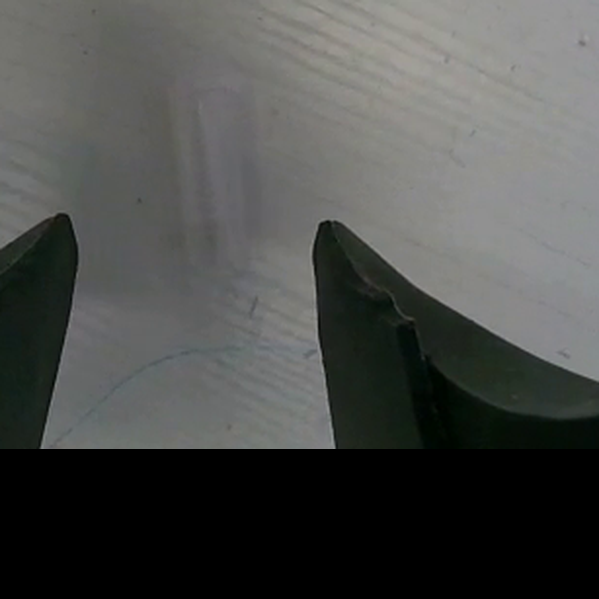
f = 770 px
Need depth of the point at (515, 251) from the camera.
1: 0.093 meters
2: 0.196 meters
2
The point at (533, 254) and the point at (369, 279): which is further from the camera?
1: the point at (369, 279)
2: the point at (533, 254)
2
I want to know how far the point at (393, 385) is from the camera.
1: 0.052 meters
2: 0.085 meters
2
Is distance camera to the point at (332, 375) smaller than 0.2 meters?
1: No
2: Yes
2
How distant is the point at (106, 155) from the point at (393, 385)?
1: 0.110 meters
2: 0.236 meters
1
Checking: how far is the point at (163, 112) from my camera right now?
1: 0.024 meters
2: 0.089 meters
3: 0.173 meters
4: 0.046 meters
3
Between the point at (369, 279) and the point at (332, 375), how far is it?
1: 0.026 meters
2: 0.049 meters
1
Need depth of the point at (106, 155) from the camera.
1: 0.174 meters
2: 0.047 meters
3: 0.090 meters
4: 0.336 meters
1
